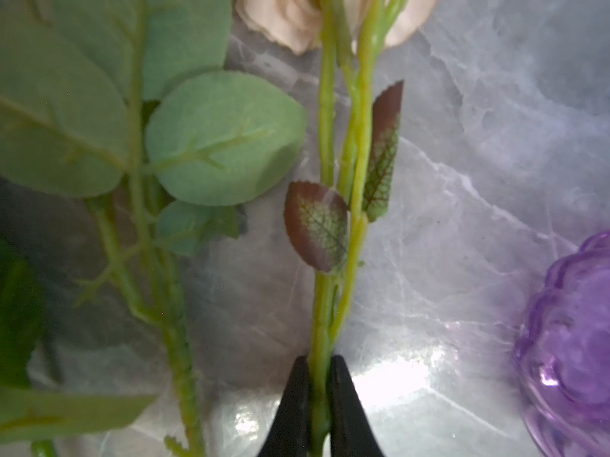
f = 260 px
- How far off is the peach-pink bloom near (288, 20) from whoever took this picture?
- 0.078 m.
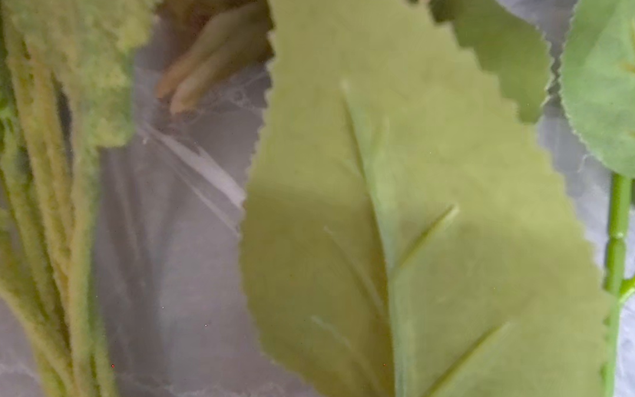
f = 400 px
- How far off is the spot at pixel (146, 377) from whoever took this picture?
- 0.115 m.
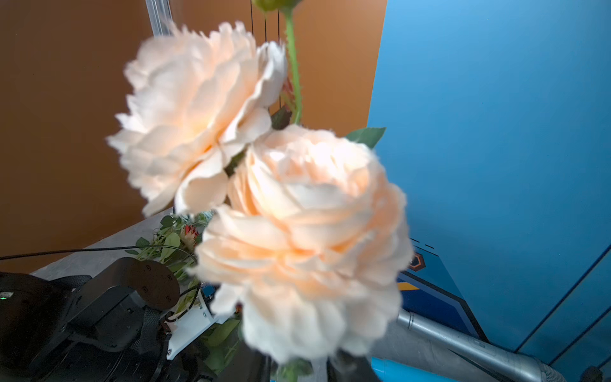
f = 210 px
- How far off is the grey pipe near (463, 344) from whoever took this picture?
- 0.381 m.
